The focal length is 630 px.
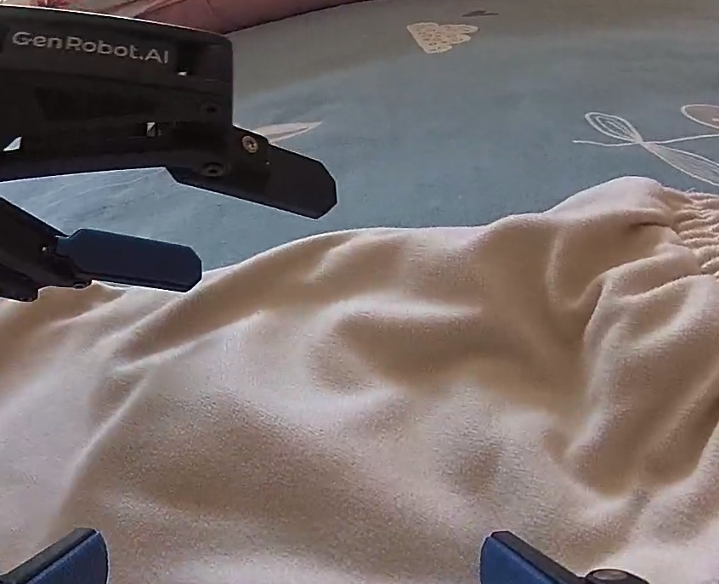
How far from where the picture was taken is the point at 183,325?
252mm

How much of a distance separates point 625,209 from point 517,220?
0.123ft

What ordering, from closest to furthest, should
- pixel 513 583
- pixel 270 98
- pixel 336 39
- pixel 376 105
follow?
pixel 513 583, pixel 376 105, pixel 270 98, pixel 336 39

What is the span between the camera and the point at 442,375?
19.1cm

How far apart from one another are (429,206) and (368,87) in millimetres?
219

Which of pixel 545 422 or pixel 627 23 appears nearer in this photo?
pixel 545 422

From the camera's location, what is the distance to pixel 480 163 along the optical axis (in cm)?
35.3

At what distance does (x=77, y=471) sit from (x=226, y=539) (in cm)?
7.0

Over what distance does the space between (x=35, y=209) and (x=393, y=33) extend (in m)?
0.408

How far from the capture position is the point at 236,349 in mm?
233

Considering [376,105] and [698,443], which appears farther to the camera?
[376,105]

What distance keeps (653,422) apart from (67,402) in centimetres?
21.2

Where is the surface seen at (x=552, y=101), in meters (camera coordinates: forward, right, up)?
(0.419, 0.136, 0.137)

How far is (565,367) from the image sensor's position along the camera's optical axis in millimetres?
181

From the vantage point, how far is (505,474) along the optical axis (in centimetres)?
16.2

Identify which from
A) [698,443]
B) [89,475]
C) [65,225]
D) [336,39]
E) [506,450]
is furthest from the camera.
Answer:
[336,39]

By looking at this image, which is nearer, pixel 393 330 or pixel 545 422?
pixel 545 422

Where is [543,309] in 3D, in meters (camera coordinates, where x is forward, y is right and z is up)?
(0.192, 0.057, -0.004)

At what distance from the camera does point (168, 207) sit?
1.272 ft

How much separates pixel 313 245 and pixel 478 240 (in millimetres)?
79

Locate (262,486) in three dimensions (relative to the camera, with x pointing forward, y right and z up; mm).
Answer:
(176, -28, -56)

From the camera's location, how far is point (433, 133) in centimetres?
39.9

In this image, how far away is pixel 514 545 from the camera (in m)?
0.120
